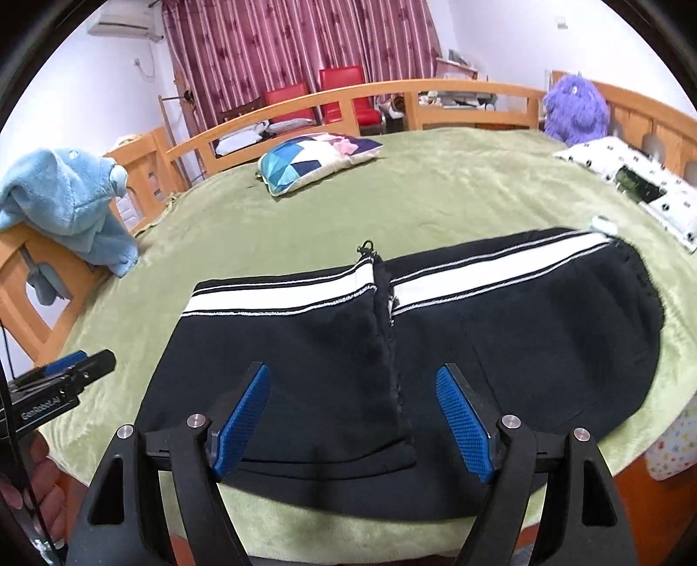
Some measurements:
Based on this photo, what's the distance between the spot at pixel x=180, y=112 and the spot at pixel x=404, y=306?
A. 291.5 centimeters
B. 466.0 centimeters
A
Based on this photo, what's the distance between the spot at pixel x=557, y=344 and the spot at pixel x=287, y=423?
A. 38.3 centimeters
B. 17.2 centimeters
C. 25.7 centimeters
C
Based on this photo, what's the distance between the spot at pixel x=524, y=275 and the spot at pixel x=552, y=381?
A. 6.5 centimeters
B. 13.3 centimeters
B
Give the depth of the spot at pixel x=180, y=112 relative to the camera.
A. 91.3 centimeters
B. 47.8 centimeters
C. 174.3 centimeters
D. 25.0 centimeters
C
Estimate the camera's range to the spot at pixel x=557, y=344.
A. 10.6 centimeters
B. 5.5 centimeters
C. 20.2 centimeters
C
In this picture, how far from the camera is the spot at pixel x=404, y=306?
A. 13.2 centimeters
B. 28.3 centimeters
B
